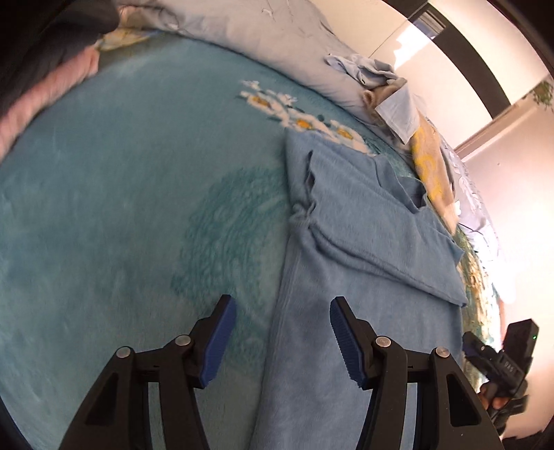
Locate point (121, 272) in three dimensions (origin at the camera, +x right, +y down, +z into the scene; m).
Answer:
(-0.091, 0.016, 0.096)

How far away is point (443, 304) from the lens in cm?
22.5

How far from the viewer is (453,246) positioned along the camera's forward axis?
0.280m

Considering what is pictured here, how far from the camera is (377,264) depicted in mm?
173

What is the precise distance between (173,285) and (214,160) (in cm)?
10.3

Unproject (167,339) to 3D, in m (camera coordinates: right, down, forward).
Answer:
(-0.061, 0.051, 0.095)

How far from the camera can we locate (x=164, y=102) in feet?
0.510

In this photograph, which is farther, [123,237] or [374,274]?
[374,274]

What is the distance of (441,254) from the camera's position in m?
0.253

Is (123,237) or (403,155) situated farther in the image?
(403,155)

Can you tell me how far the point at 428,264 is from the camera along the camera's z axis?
0.722 feet

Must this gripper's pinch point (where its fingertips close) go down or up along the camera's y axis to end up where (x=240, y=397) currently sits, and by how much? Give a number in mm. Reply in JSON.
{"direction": "down", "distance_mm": 53}

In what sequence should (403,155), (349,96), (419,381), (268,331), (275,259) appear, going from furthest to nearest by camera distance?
1. (403,155)
2. (349,96)
3. (275,259)
4. (268,331)
5. (419,381)

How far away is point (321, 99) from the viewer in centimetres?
29.9

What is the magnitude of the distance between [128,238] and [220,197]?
0.070 m

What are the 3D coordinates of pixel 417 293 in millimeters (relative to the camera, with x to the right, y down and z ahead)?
(161, 58, 207)

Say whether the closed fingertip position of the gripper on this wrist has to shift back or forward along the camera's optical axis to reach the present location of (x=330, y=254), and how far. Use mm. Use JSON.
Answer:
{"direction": "forward", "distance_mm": 23}

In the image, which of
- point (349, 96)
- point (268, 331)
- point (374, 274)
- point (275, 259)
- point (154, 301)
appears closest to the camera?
point (154, 301)

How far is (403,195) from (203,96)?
0.887 ft

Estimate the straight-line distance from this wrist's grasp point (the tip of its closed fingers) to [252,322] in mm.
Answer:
22

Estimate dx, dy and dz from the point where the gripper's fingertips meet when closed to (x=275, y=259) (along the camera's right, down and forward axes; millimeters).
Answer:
(-3, -24, 15)

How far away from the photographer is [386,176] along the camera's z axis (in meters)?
0.239

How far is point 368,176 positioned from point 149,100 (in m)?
0.259

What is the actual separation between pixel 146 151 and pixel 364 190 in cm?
20.7

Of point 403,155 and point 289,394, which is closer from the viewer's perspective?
point 289,394

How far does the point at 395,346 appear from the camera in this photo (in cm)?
7.0

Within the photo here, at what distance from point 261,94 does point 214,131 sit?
4.76 inches
